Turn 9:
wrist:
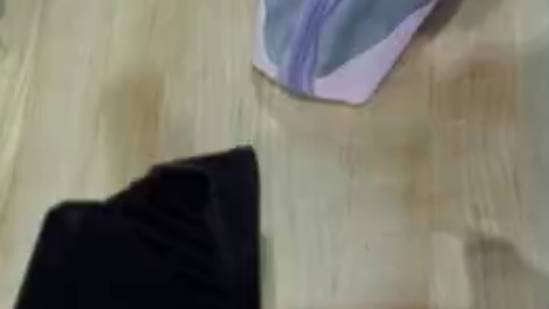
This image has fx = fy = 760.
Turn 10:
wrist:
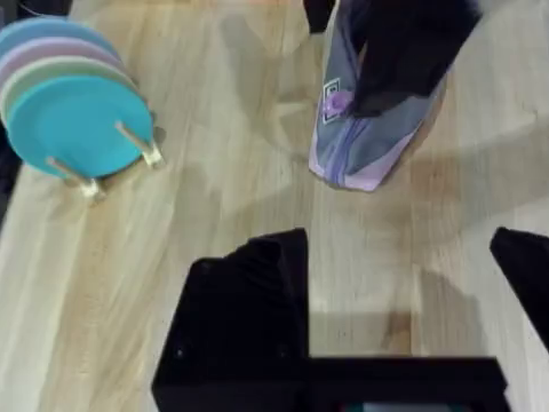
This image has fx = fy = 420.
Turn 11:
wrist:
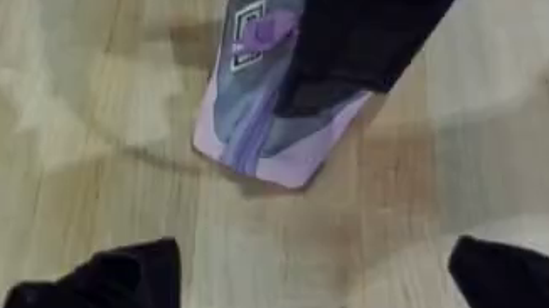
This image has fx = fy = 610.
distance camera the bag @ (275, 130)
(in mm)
~319 millimeters
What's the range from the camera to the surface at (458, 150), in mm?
~386 millimeters
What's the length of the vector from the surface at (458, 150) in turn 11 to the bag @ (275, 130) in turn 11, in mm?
~127 millimeters
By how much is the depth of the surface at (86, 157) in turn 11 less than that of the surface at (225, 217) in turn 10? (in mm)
59 millimeters
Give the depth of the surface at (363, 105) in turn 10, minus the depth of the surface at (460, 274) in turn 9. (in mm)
-112 millimeters
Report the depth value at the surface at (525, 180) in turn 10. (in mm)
~368 millimeters
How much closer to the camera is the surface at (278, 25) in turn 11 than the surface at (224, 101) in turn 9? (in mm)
122 millimeters
